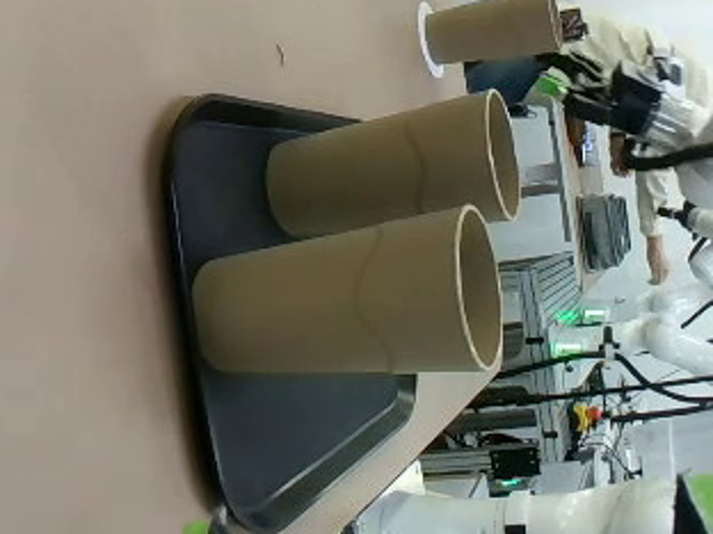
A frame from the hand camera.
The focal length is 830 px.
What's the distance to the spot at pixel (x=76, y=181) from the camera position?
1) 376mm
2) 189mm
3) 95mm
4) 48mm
1

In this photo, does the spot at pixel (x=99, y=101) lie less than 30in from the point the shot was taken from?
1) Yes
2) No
1

